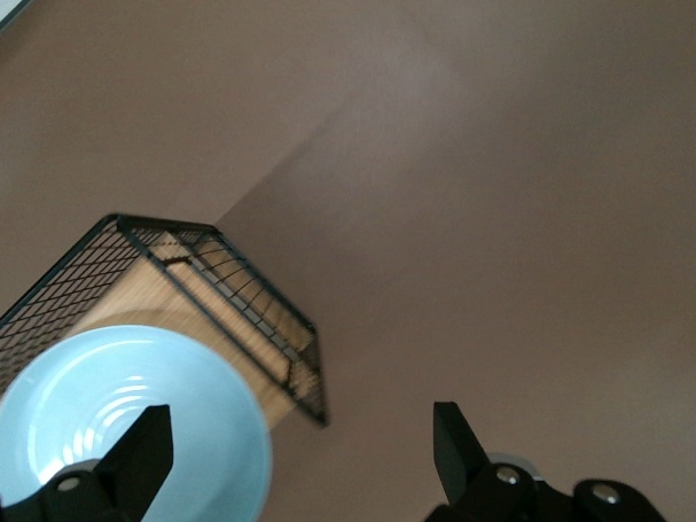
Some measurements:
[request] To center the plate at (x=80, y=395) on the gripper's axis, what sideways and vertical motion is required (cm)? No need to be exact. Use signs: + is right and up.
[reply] -16, -6
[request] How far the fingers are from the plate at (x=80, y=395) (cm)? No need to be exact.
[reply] 22
